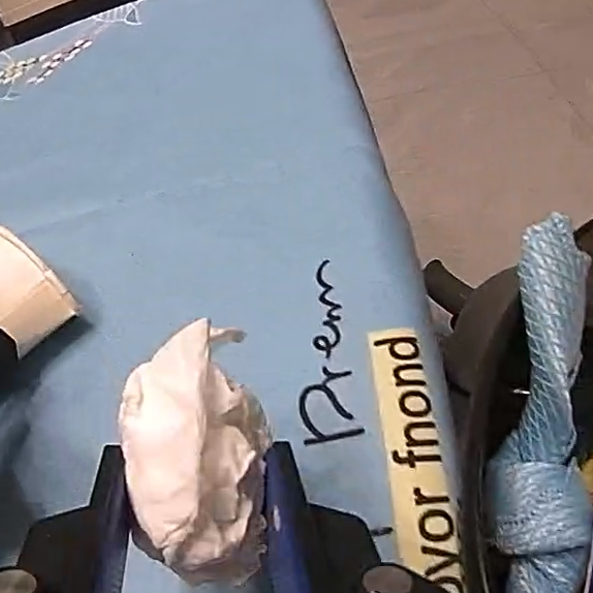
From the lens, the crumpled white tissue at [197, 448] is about 10.2cm away.
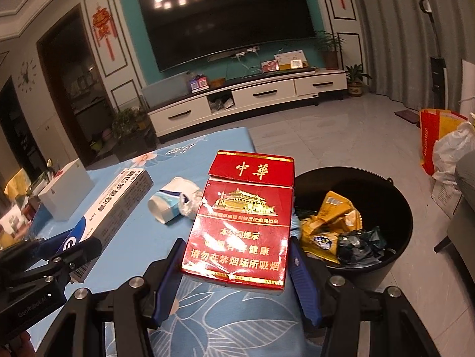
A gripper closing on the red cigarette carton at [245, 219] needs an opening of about 5.5cm.
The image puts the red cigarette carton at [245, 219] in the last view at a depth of 11.5cm.
